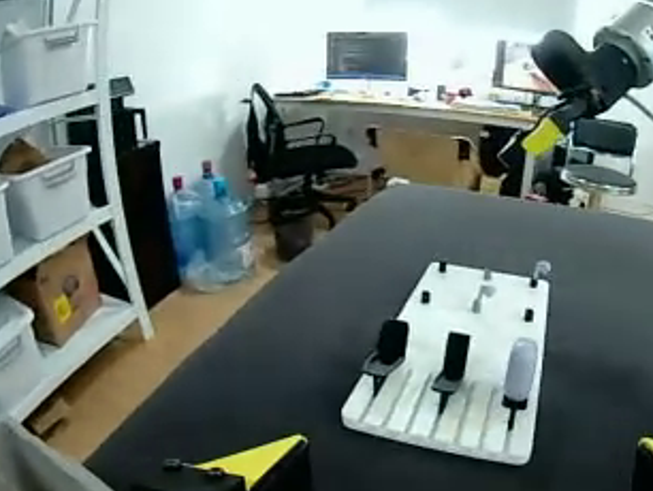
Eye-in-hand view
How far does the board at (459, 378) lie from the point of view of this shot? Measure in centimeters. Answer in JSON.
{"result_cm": 36.8}
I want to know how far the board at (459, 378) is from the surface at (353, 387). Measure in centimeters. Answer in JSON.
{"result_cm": 9.8}
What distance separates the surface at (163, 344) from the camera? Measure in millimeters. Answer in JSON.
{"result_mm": 1765}
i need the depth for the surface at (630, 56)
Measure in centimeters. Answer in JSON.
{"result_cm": 40.0}
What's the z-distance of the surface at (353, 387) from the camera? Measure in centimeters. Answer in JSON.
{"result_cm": 39.9}
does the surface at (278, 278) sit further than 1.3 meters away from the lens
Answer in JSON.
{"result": false}
